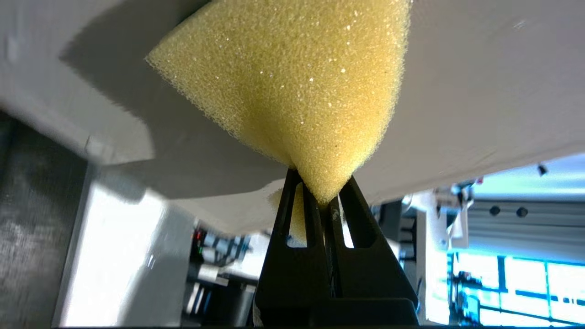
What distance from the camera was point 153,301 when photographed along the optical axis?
264 mm

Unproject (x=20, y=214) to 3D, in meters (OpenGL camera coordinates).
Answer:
(-0.177, -0.030, -0.192)

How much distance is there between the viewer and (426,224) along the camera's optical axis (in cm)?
117.5

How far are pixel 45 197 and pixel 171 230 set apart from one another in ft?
0.341

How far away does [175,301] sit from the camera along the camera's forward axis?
0.927 feet

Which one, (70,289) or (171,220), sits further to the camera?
(171,220)

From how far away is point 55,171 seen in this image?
0.209 meters

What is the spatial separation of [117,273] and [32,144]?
0.377 ft

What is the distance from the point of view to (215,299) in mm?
737

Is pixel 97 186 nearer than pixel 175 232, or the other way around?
pixel 97 186

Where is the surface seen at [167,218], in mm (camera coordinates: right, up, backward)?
(-118, -47, -279)

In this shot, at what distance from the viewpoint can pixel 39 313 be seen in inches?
7.77

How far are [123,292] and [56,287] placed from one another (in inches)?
1.91

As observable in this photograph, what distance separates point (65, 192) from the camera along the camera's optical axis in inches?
8.36

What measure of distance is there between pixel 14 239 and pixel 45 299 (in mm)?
46

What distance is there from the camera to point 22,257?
19.1 centimetres
